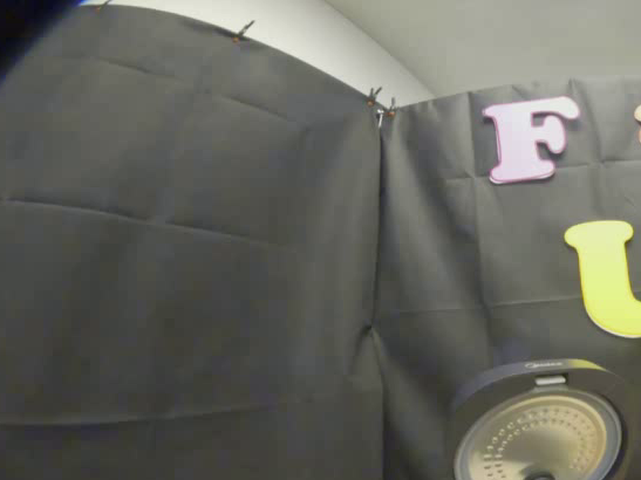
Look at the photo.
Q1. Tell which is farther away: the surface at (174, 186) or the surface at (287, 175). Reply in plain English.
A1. Of the pair the surface at (174, 186) and the surface at (287, 175), the one farther out is the surface at (287, 175).

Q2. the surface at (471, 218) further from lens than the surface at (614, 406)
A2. yes

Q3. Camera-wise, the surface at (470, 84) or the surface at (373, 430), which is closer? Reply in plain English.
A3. In the comparison between the surface at (470, 84) and the surface at (373, 430), the closer to the camera is the surface at (373, 430).

